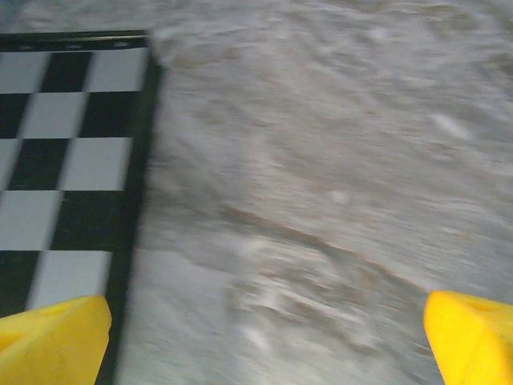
The end effector reaches the checkered board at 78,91 with its fingertips after moving 0.14 m left, 0.04 m up and 0.18 m forward.
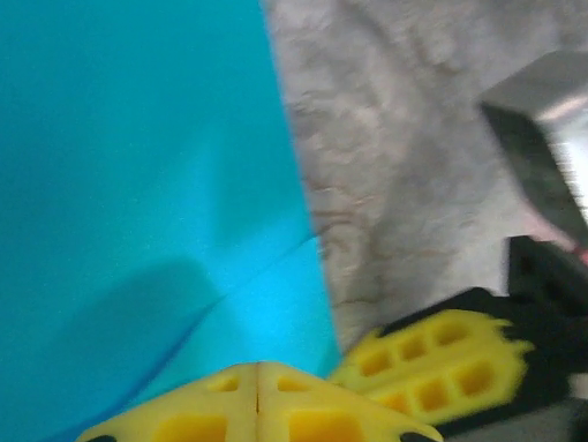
The end effector reaches the blue paper at 87,177 with its fingertips after moving 0.03 m left, 0.04 m up and 0.01 m forward.
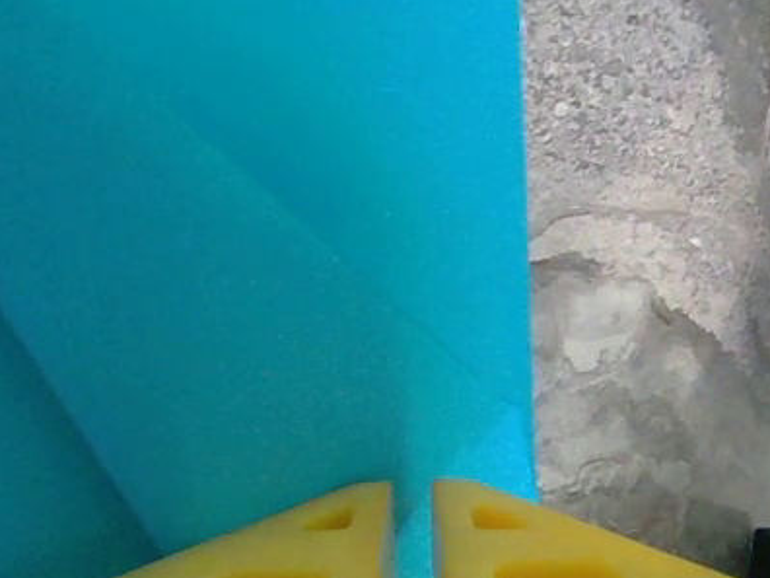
The end effector reaches the turquoise sheet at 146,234 with its fingertips after moving 0.03 m left, 0.04 m up and 0.00 m back.
